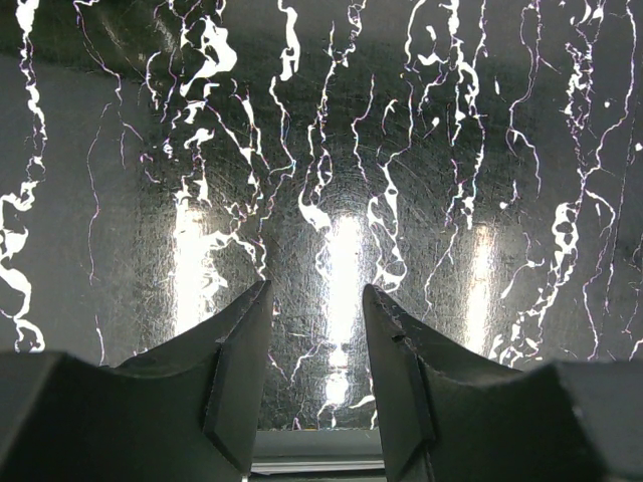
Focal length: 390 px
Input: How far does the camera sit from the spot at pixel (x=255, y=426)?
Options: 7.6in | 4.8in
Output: 4.8in
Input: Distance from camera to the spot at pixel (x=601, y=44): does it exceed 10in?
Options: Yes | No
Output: Yes
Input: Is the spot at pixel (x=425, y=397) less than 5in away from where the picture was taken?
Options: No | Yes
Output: Yes
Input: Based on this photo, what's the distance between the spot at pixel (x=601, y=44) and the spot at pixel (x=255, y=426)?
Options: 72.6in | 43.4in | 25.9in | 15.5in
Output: 15.5in
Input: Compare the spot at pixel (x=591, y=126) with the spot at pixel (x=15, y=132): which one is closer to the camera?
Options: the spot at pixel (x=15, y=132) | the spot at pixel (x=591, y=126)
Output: the spot at pixel (x=15, y=132)
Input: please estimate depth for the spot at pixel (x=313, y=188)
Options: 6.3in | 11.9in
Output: 11.9in
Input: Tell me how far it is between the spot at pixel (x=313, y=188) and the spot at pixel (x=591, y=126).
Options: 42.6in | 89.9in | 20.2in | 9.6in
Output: 9.6in
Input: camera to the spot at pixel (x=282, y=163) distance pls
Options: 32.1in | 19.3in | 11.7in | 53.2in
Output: 11.7in
